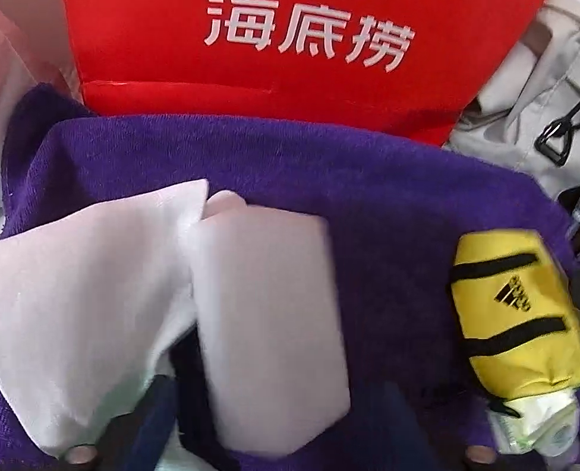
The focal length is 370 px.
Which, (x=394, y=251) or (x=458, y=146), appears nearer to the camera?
(x=394, y=251)

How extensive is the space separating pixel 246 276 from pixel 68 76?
0.157m

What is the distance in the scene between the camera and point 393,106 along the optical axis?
0.194 meters

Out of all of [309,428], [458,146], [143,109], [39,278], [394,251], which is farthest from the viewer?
[458,146]

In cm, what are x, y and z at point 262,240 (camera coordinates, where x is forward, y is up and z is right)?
(11.8, -0.2, -0.9)

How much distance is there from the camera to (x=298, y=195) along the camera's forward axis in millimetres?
203

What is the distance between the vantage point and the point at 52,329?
7.7cm

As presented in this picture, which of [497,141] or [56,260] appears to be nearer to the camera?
[56,260]

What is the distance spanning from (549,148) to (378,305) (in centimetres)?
18.8

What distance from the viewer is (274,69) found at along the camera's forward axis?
16.8cm

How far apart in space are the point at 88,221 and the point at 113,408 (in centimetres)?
5.5

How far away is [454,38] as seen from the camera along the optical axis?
154 mm

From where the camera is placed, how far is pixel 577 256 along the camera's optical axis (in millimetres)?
223

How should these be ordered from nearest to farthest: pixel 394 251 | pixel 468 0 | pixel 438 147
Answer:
pixel 468 0 < pixel 394 251 < pixel 438 147

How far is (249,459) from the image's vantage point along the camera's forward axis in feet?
0.429

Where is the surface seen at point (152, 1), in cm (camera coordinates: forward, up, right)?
(12.6, 10.3, -5.7)

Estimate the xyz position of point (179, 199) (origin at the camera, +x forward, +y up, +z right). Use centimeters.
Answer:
(12.1, 1.3, -3.8)

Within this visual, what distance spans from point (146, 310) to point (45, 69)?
157mm

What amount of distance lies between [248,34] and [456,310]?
0.184m

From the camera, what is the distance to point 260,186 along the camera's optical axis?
0.197 meters

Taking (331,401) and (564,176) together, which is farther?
(564,176)

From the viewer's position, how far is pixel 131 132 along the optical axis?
16.9 centimetres
